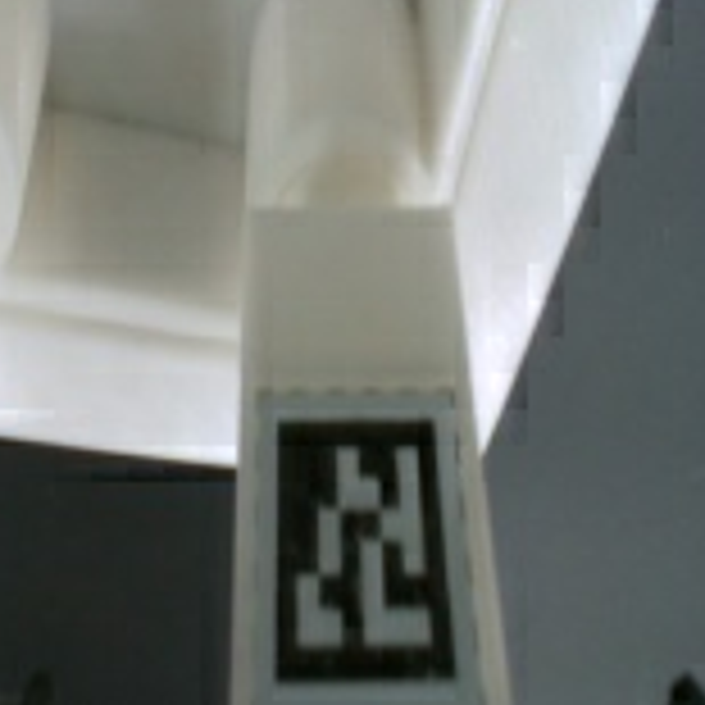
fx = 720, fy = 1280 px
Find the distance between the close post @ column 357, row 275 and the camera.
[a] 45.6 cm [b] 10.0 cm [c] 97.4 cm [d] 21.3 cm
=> [b] 10.0 cm
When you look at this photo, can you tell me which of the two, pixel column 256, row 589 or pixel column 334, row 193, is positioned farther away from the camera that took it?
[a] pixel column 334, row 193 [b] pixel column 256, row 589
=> [a] pixel column 334, row 193
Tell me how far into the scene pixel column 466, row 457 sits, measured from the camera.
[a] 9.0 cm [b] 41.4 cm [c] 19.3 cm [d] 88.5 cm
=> [a] 9.0 cm
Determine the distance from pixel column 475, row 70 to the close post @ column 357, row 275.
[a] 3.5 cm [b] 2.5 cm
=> [b] 2.5 cm
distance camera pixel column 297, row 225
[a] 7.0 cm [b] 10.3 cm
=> [b] 10.3 cm
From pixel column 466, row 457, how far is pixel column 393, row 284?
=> 1.8 cm
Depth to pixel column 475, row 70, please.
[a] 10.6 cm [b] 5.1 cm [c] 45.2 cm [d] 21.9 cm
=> [a] 10.6 cm
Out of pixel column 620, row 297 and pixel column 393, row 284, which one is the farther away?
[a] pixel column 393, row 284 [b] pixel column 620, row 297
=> [b] pixel column 620, row 297
